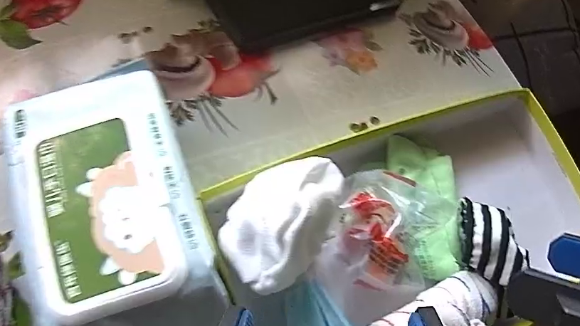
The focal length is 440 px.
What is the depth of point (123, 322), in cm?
16.6
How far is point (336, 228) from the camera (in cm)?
26.3
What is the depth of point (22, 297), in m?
0.203
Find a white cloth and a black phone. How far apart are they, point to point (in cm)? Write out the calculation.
White cloth: pixel (276, 228), depth ≈ 17.9 cm
Black phone: pixel (267, 7), depth ≈ 31.6 cm
Offset across the image ≈ 16.7 cm
Depth offset = 31.6 - 17.9 = 13.7 cm
Straight-line distance = sqrt(offset across the image^2 + depth offset^2) = sqrt(16.7^2 + 13.7^2) = 21.6 cm
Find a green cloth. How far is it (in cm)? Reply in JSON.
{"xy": [422, 164], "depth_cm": 29.4}
